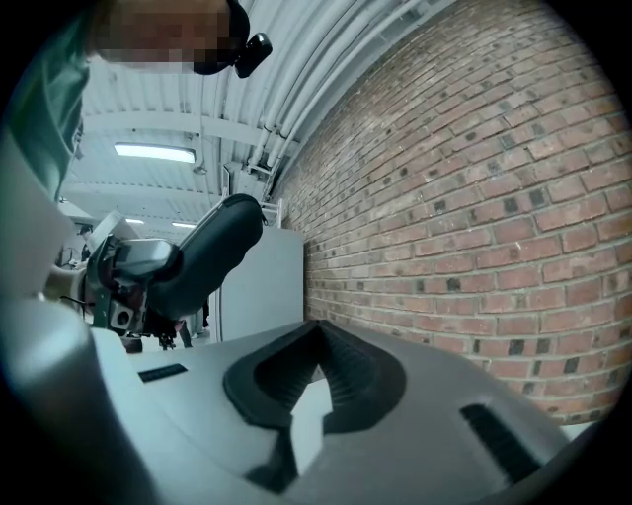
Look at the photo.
How far apart are the point at x=310, y=297 and the point at x=212, y=252 in real space, point to point in inches?

36.7in

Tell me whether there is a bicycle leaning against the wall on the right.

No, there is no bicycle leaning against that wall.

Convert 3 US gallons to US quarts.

Three US gallons equal 12 US quarts.

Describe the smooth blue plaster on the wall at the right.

The wall at the right isn't smooth blue plaster; it is made of reddish-brown bricks with some darker ones.

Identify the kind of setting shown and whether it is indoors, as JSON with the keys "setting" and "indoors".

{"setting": "industrial-style room or workspace", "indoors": true}

What's the camera depth reading for the point at x=212, y=252 in inches?

Estimated at 5.2in.

